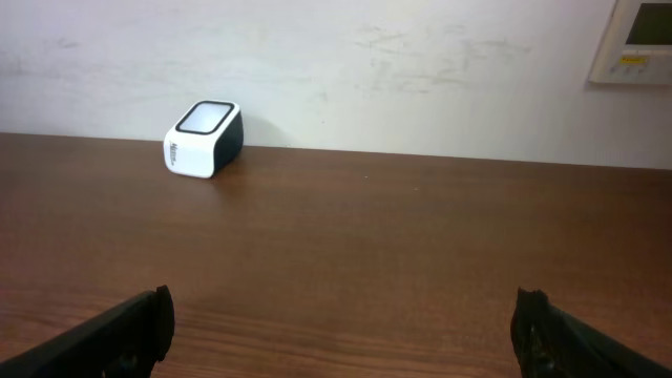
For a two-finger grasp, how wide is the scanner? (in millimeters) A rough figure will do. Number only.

124

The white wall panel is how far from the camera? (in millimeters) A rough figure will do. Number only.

486

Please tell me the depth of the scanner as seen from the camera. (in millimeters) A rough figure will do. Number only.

508

